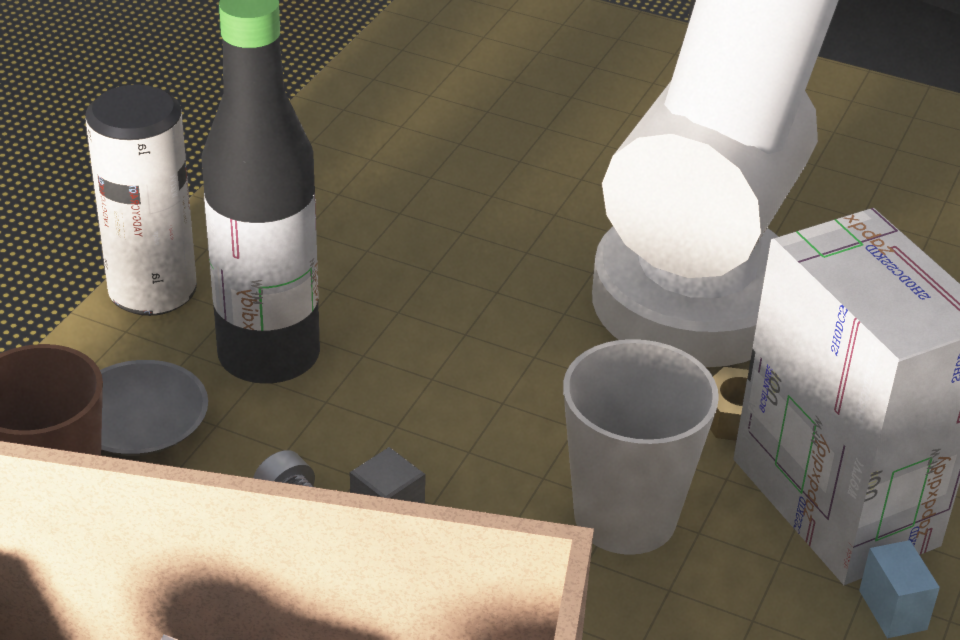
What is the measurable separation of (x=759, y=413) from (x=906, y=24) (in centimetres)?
140.9

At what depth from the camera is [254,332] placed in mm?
1001

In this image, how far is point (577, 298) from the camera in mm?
1095

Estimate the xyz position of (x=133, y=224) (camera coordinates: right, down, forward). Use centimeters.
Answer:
(-19.8, -5.5, 102.0)

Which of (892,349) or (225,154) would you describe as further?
(225,154)

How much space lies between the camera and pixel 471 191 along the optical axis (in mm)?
1177

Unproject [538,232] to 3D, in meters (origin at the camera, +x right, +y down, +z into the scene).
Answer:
(0.038, -0.056, 1.145)

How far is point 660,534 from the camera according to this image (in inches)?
36.51

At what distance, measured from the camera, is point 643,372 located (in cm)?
93.2

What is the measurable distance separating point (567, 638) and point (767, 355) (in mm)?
299

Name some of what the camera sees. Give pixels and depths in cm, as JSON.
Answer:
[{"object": "box", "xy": [855, 391], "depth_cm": 86.1}, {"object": "can", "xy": [142, 198], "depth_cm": 100.9}]

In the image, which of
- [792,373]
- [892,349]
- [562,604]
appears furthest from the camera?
[792,373]

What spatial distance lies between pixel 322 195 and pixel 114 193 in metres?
0.190

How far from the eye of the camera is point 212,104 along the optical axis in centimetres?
247.8

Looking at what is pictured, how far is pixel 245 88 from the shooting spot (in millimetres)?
915

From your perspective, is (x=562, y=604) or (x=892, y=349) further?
(x=892, y=349)

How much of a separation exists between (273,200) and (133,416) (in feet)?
0.500

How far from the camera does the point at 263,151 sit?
0.931 metres
